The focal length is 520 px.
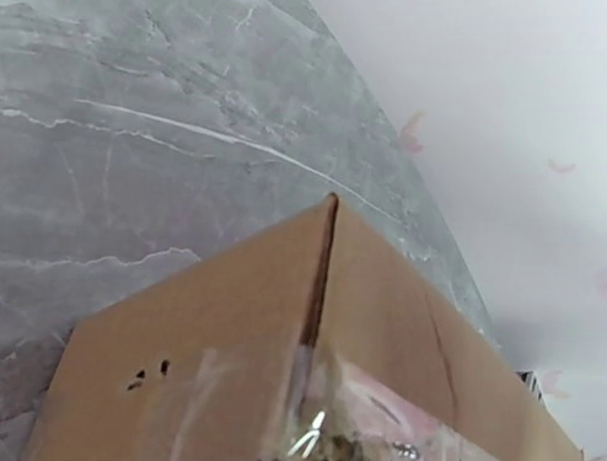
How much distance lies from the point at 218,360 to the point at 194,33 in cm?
31.9

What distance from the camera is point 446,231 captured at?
579 millimetres

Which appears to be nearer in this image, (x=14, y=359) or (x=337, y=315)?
(x=337, y=315)

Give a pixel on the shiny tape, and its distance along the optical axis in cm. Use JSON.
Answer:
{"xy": [376, 449], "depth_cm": 10.7}

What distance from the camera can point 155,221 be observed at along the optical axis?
289 millimetres

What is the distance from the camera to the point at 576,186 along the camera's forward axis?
562 millimetres

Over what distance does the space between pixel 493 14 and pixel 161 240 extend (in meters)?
0.470

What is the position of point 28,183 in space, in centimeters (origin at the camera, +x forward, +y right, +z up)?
(23.7, -13.8, 2.7)

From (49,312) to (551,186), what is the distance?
1.852ft

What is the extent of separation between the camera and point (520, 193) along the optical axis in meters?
0.600

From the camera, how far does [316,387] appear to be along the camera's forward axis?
0.106 metres

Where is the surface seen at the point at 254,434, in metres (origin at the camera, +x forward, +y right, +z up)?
(0.099, -0.009, -0.041)

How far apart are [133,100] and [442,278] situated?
1.196 ft

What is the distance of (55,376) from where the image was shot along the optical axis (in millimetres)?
211

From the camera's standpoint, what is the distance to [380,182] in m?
0.500

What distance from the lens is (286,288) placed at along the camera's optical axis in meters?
0.124

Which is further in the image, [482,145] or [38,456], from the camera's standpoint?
[482,145]

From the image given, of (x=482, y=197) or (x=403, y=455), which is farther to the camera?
(x=482, y=197)
